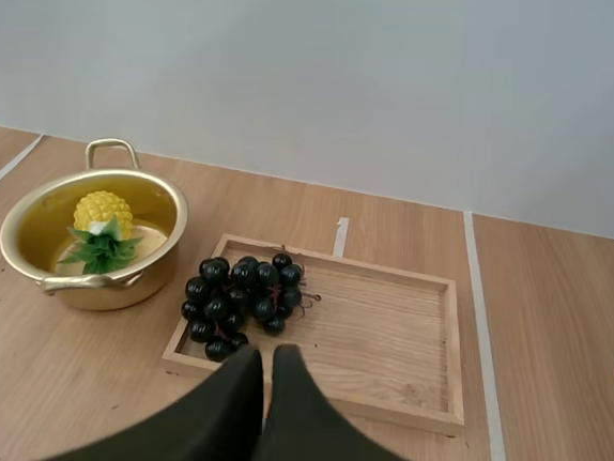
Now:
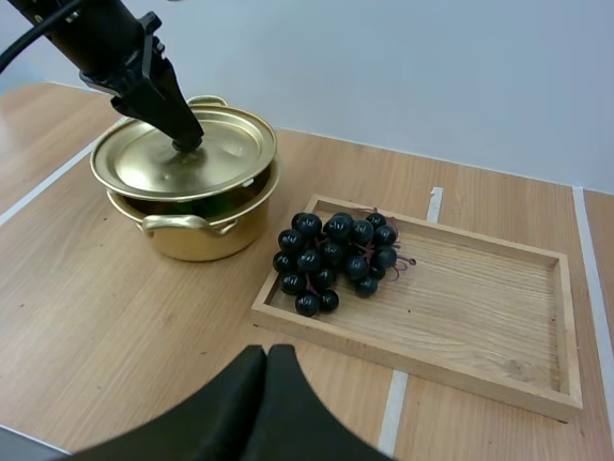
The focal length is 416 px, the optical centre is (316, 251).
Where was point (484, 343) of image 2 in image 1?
[383, 371]
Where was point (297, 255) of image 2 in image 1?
[204, 304]
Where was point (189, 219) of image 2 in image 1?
[90, 279]
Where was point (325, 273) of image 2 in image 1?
[233, 318]
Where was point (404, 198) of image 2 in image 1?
[313, 230]
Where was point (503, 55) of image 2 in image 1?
[392, 99]
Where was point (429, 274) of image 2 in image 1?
[334, 307]
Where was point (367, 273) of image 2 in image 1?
[274, 313]
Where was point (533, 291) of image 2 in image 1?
[427, 316]
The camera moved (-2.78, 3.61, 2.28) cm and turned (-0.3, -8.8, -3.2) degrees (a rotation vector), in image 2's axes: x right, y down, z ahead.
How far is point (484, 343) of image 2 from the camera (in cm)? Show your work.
Same point in image 1: (383, 371)
Lens distortion: small
Corrected for the turn = (383, 371) rotated by (0.3, 8.8, 3.2) degrees = (443, 378)
Shift in x = 443 - 484 = -41 px
Pixels from centre = 443 - 316 = 127 px
Depth = (focal length * move right - pixels from centre * move ahead) / shift = (416 * (-2.78) - 127 * 2.28) / (-41) = (-1156.48 - 289.56) / (-41) = -1446.04 / (-41) = 35.3 cm
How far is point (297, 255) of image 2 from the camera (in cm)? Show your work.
Same point in image 1: (204, 304)
Lens distortion: small
Corrected for the turn = (204, 304) rotated by (0.3, 8.8, 3.2) degrees = (268, 296)
Shift in y = 296 - 255 = 41 px
Pixels from centre = 296 - 251 = 45 px
Depth = (focal length * move down - pixels from centre * move ahead) / shift = (416 * 3.61 - 45 * 2.28) / 41 = (1501.76 - 102.6) / 41 = 1399.16 / 41 = 34.1 cm
